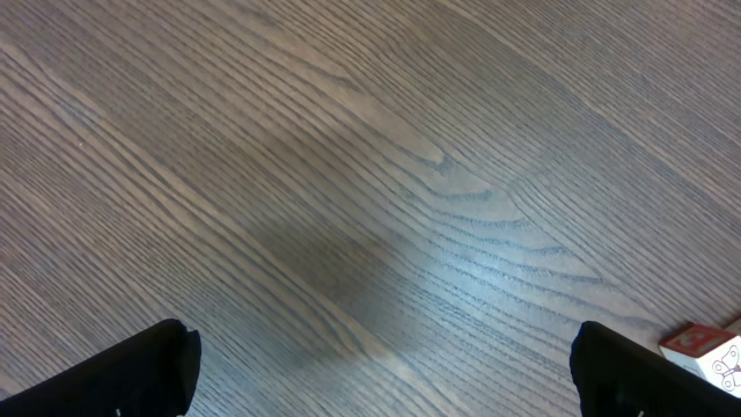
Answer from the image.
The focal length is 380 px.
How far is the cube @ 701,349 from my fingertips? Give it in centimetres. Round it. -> 24
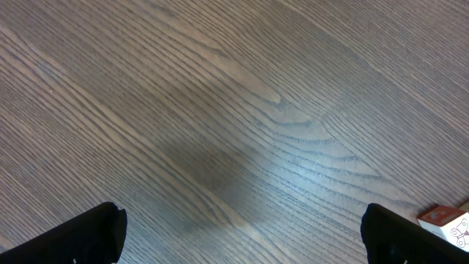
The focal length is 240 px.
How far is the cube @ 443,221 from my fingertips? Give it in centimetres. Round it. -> 24
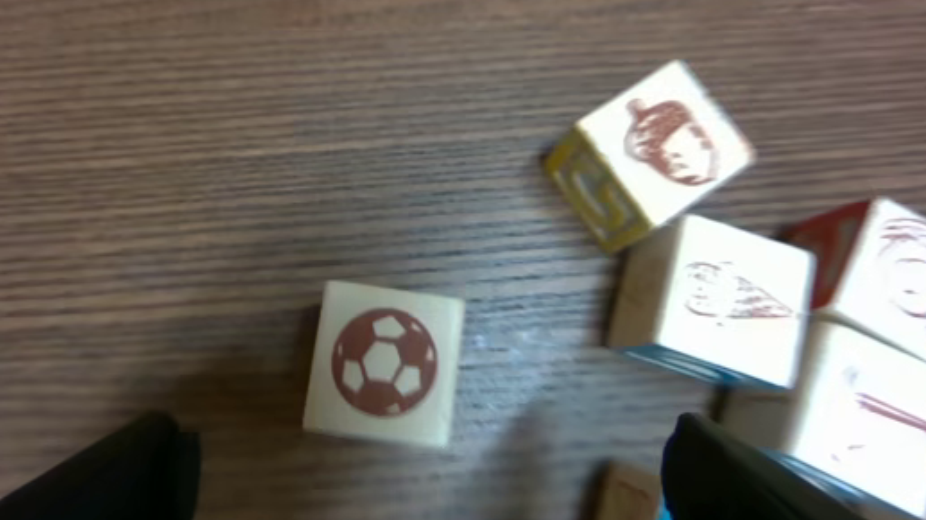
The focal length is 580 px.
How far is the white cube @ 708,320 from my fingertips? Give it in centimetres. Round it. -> 7
